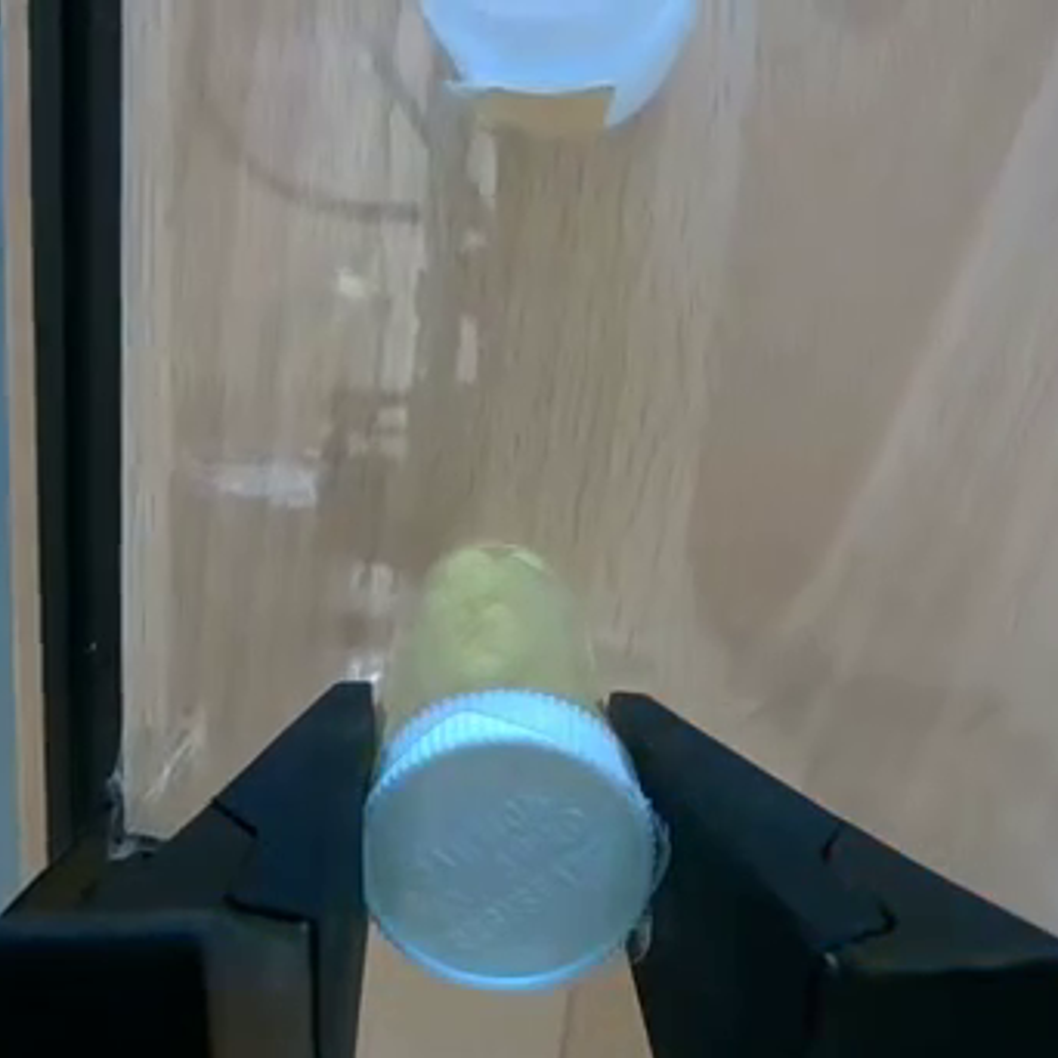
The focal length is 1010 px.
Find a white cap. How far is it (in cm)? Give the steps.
Location: (511, 830)
Endpoints: (511, 691), (511, 988)
Apparent span = 988 - 691 = 297 px
Physical span ≈ 2.6 cm
Distance from the camera = focal length * physical span / apparent span = 1010 * 2.6 / 297 = 8.8 cm
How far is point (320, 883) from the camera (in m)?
0.065
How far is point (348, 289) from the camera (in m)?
0.153
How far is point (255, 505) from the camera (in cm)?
16.6
